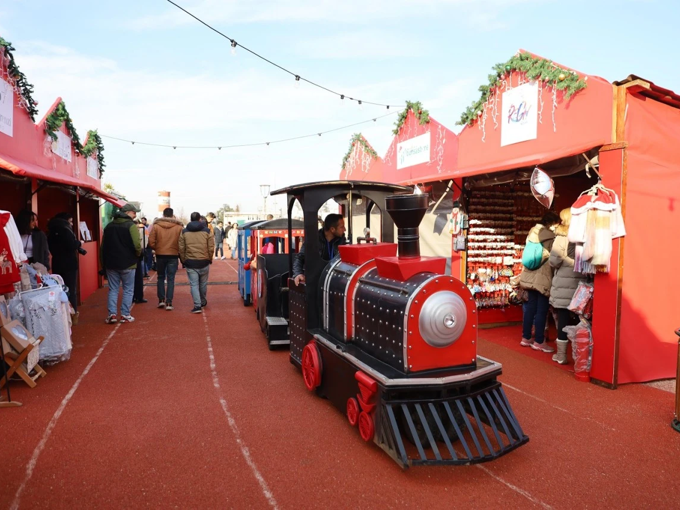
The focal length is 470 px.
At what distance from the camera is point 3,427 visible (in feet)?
12.4

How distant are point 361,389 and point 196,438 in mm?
1345

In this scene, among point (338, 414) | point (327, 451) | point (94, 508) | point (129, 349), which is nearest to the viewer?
point (94, 508)

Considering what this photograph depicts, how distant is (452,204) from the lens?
7620mm

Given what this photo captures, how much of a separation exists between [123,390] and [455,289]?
11.1ft

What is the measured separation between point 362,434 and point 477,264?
461cm

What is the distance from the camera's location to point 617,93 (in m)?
4.62

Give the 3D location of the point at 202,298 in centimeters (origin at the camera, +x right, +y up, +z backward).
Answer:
(-256, -82, -883)

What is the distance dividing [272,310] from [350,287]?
9.18ft

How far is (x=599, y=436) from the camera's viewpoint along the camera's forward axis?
3.62 metres

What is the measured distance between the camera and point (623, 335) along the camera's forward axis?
15.2 feet

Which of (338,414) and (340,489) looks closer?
(340,489)

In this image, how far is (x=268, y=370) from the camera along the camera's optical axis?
5.29 m

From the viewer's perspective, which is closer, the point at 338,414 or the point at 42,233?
the point at 338,414

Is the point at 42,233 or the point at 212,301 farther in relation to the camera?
the point at 212,301

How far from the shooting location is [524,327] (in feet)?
21.0

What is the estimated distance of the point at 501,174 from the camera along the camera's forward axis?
249 inches

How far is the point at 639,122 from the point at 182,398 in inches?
204

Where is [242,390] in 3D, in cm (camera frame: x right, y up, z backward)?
(-95, -133, -466)

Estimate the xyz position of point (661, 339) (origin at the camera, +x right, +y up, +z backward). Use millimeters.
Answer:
(3351, -880, -4873)

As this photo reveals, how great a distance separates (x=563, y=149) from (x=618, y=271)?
5.02 ft

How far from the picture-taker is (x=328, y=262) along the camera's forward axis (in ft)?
15.1

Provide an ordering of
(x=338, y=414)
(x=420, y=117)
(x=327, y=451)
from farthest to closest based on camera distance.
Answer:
1. (x=420, y=117)
2. (x=338, y=414)
3. (x=327, y=451)
